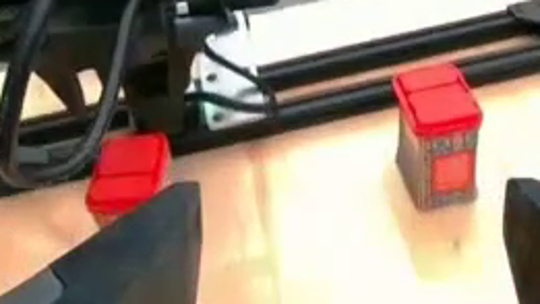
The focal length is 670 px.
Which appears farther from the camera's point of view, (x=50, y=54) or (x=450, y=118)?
(x=450, y=118)

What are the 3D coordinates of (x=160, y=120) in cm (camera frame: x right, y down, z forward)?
(-8.8, -2.6, 54.0)

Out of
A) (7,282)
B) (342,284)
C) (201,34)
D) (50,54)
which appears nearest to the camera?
(50,54)

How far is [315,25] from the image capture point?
0.661 m

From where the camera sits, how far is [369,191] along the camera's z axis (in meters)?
0.503

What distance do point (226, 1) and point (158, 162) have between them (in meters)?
0.134

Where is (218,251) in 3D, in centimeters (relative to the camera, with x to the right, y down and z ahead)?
(-3.7, 6.9, 48.5)

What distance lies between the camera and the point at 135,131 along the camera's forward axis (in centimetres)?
56.5

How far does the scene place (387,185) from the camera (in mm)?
503

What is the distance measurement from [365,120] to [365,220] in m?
0.105

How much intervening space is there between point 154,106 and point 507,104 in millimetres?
288

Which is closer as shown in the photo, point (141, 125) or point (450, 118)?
point (450, 118)

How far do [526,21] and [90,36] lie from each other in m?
0.419

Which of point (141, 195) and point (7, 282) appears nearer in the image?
point (141, 195)

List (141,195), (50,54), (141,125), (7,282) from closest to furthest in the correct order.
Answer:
(50,54) → (141,195) → (7,282) → (141,125)

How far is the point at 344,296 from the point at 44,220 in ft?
0.808

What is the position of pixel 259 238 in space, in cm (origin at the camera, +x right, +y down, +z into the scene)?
(-0.7, 6.1, 48.8)

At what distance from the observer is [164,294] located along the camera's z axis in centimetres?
8.4

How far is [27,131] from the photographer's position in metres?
0.580

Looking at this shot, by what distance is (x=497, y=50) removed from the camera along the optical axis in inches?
22.40

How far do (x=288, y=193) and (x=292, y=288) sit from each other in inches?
3.33

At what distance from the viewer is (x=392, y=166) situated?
0.516 metres

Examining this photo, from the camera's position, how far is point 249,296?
45.4 centimetres
